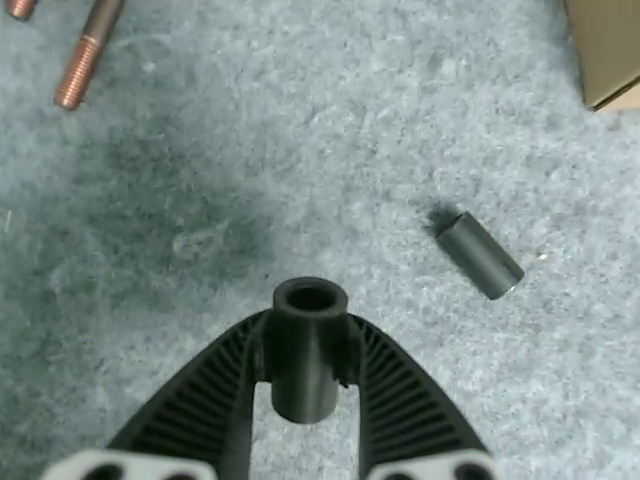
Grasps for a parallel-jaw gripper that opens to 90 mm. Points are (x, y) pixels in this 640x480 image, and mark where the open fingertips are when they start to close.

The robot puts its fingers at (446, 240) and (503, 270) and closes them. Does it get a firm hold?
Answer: No

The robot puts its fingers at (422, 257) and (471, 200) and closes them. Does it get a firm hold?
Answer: Yes

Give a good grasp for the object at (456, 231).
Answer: [[440, 288], [507, 226]]

